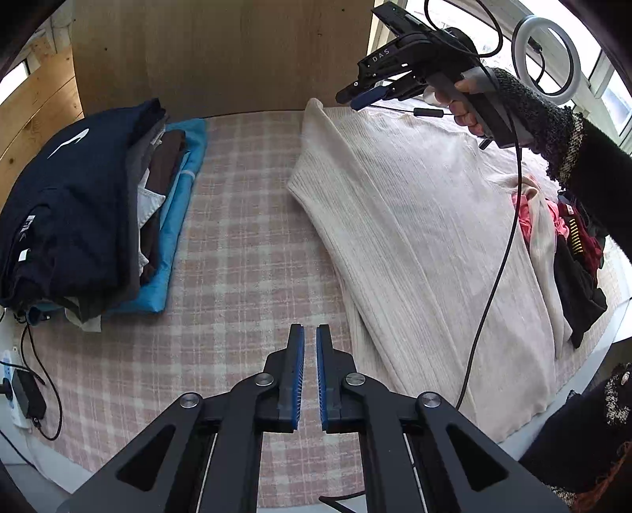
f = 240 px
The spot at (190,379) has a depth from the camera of 265 millimeters.
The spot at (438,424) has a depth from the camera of 50 millimeters.
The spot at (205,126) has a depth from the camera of 377 millimeters.
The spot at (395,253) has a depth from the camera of 370 millimeters.
